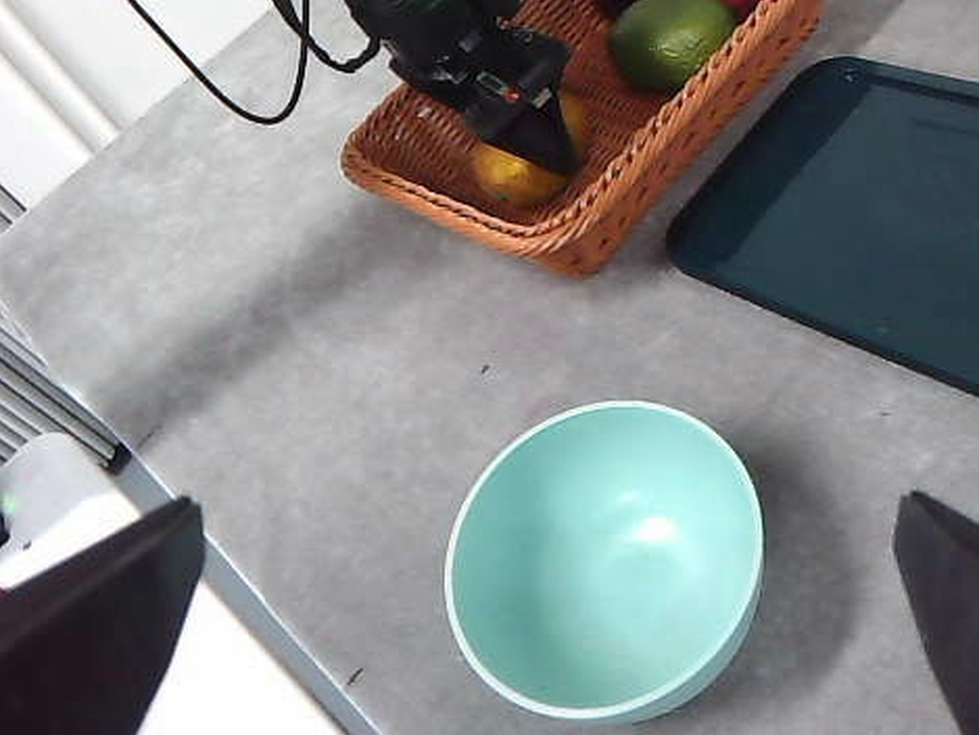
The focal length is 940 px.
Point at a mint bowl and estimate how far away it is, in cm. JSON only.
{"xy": [604, 562], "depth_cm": 38.8}
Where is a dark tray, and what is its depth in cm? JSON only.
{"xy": [971, 249], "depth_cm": 42.1}
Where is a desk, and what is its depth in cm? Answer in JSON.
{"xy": [280, 322], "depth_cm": 56.8}
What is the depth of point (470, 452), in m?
0.46
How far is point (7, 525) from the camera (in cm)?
53.9
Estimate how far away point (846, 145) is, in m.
0.49
